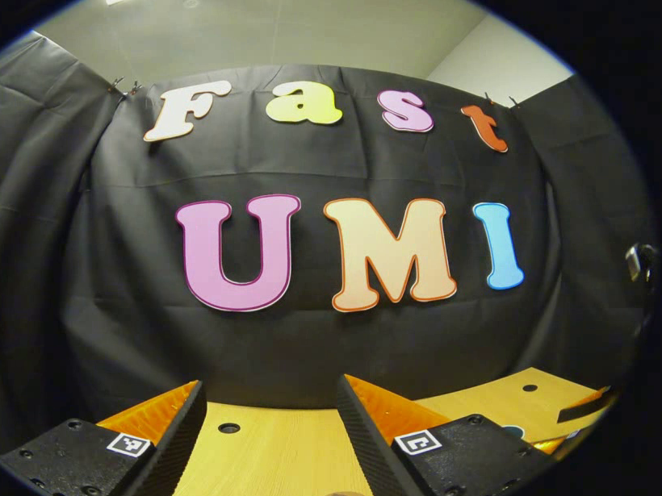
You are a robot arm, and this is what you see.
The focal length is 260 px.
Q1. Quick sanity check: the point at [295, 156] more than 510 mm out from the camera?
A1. Yes.

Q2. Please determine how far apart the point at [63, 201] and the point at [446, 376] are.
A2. Around 1239 mm.

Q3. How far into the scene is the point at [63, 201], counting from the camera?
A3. Around 424 mm.

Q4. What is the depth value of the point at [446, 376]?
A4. Around 592 mm.

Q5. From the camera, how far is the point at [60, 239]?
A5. Around 415 mm.

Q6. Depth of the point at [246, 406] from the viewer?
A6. Around 527 mm.

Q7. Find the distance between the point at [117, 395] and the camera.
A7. Around 397 mm.

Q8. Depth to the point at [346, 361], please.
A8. Around 571 mm.

